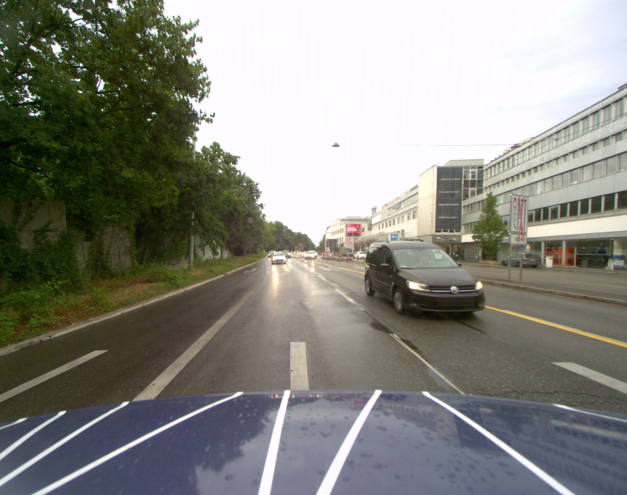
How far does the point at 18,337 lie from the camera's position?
4891 mm

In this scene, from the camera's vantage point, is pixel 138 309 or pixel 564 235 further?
pixel 564 235

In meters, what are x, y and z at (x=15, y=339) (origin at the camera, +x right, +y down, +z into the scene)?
(-6.07, 1.86, 4.83)

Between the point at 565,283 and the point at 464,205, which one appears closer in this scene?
the point at 565,283

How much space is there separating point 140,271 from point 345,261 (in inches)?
1044

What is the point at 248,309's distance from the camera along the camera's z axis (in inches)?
308

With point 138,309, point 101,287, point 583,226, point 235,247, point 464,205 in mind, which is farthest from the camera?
point 464,205

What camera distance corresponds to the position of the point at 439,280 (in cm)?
618

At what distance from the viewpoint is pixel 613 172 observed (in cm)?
3143

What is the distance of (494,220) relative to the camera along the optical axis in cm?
4041

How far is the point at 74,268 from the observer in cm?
828

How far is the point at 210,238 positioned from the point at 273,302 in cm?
1748

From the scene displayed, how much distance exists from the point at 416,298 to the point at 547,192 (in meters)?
40.0

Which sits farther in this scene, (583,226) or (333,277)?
(583,226)

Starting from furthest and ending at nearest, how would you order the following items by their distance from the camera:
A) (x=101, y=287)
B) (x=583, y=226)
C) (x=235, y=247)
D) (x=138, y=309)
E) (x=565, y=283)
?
(x=235, y=247), (x=583, y=226), (x=565, y=283), (x=101, y=287), (x=138, y=309)

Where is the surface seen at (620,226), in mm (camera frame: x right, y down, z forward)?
(27318, -1848, 27207)

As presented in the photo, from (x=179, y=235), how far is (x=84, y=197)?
7392mm

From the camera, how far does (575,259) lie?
32581 mm

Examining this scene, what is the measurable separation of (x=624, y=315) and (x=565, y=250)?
3298 centimetres

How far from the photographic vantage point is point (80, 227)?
1097 centimetres

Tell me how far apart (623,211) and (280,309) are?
113 ft

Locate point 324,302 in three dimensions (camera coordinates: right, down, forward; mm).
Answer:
(313, 1811, 8824)

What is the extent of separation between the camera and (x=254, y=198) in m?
40.4
